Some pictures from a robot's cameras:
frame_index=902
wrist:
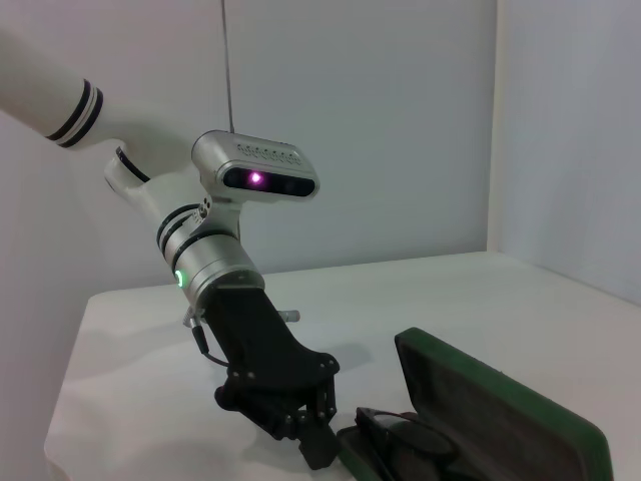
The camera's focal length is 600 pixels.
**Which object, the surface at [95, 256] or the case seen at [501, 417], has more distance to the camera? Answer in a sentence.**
The surface at [95, 256] is further away.

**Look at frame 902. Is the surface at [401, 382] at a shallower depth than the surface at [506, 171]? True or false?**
True.

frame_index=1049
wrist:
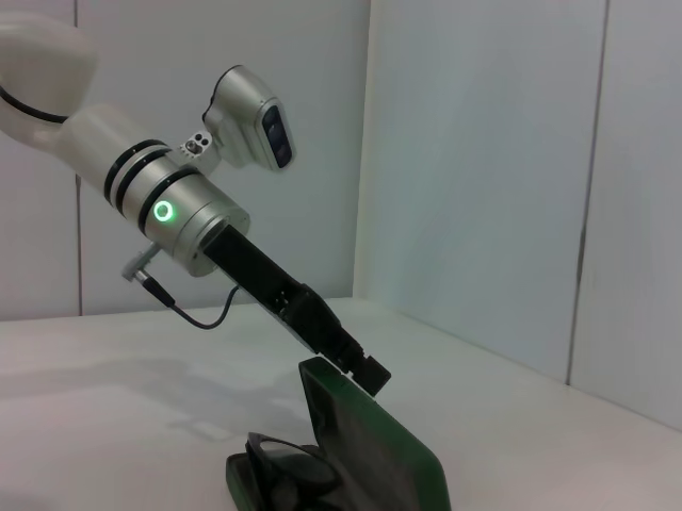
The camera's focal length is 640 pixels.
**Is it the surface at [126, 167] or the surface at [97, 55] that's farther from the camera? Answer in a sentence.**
I think the surface at [97, 55].

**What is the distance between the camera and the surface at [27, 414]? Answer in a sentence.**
Its depth is about 20 inches.

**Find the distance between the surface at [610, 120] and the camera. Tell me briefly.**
Somewhere near 23 inches.

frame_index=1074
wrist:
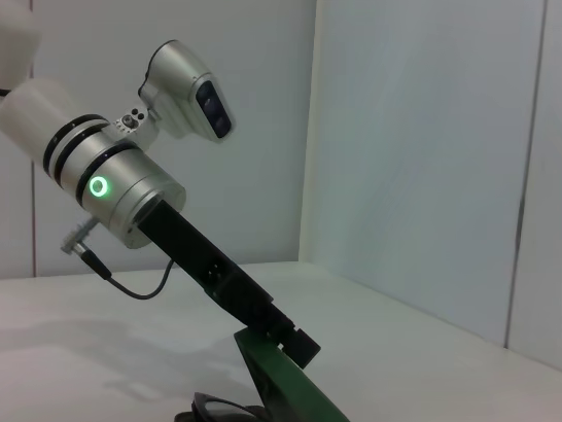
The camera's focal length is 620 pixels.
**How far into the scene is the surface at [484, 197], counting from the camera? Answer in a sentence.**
I'd estimate 25 inches.

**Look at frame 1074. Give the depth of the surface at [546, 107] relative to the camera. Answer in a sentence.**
Its depth is about 23 inches.

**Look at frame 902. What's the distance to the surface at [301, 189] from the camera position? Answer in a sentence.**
The depth is 17 inches.

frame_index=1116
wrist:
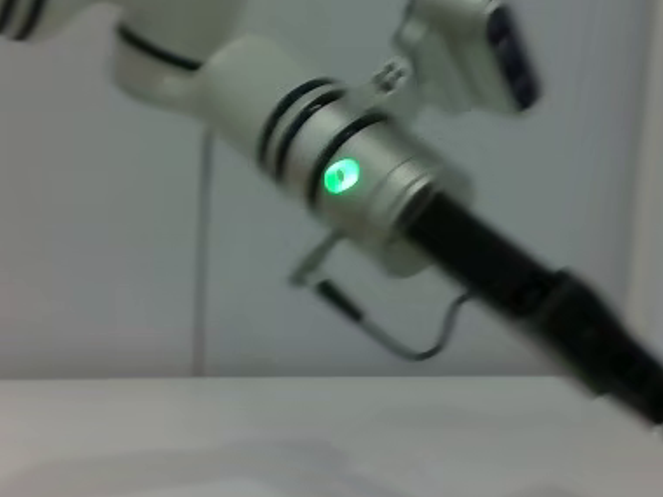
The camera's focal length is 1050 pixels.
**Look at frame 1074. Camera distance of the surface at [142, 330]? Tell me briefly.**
25 inches.

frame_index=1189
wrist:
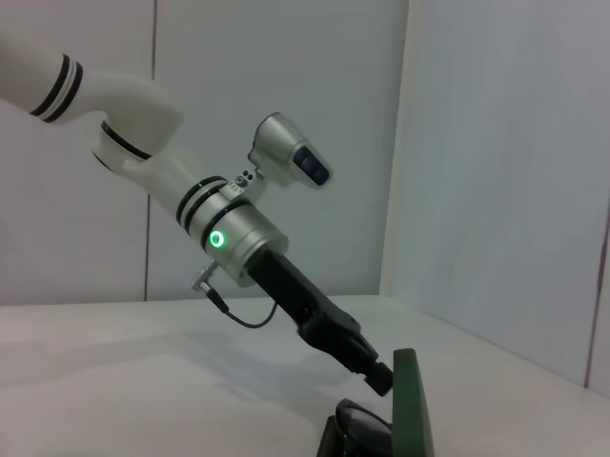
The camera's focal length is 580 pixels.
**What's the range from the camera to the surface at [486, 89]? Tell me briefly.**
Somewhere near 29 inches.

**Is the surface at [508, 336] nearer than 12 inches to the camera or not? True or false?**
False.

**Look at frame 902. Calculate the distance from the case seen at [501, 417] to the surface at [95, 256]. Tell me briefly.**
Around 23 inches.

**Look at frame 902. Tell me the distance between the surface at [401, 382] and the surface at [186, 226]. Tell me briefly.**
Around 9 inches.

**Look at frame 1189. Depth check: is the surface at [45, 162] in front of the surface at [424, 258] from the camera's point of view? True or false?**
True.

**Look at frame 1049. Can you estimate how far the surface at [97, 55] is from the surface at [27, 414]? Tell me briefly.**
Around 16 inches.

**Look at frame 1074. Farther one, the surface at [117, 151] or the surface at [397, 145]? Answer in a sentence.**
The surface at [397, 145] is the farther one.

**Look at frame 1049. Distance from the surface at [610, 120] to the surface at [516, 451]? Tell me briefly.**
Around 12 inches.

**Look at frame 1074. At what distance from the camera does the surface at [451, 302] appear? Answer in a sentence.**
That's 28 inches.

